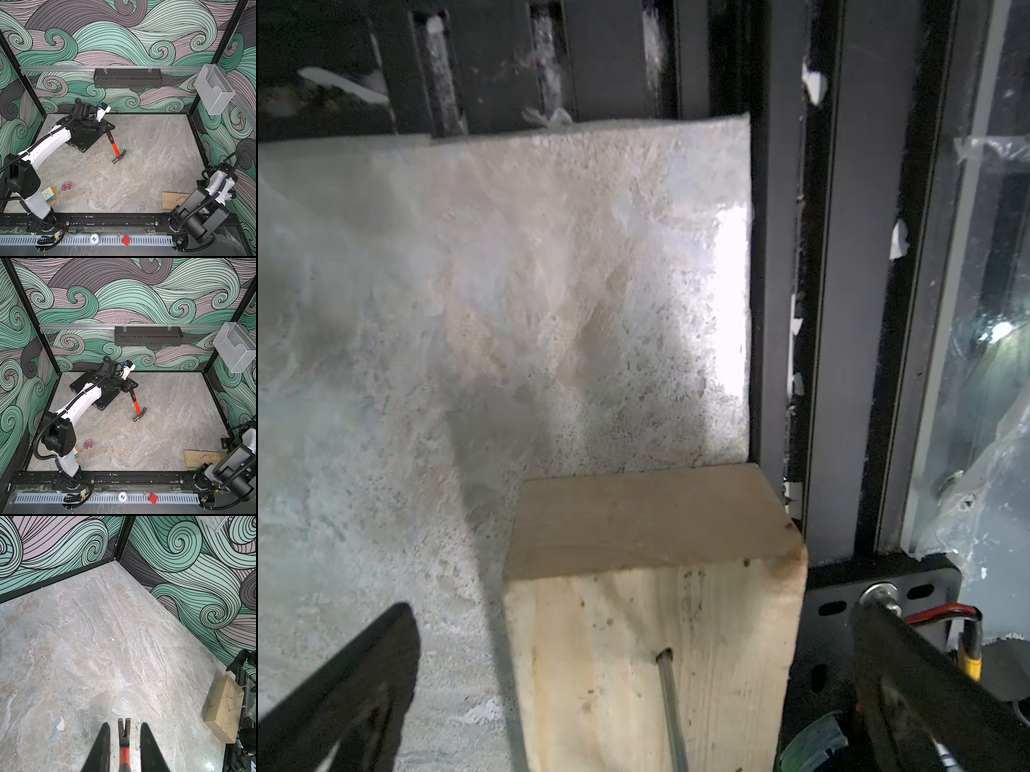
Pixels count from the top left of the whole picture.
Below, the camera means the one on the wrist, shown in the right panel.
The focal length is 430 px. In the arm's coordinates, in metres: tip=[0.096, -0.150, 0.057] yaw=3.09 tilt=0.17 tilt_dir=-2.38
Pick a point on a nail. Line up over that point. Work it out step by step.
Nail: at (669, 695)
Spot straight below the gripper: (621, 562)
Gap right in the picture: about 0.013 m
Gap up in the picture: about -0.039 m
Picture right, in the arm's axes = (cos(yaw), sin(yaw)) = (cos(3.09), sin(3.09)) = (-0.999, 0.052)
Picture up, in the arm's axes = (-sin(yaw), cos(yaw)) = (-0.052, -0.999)
Move = gap right * picture right + gap up * picture up = 0.013 * (-0.999, 0.052) + (-0.039) * (-0.052, -0.999) = (-0.011, 0.040) m
Target = tip + move = (0.096, -0.150) + (-0.011, 0.040) = (0.085, -0.110) m
Distance to move = sqrt((-0.011)^2 + 0.040^2) = 0.041 m
Already lined up (within 0.02 m)? 0.041 >= 0.02, so no
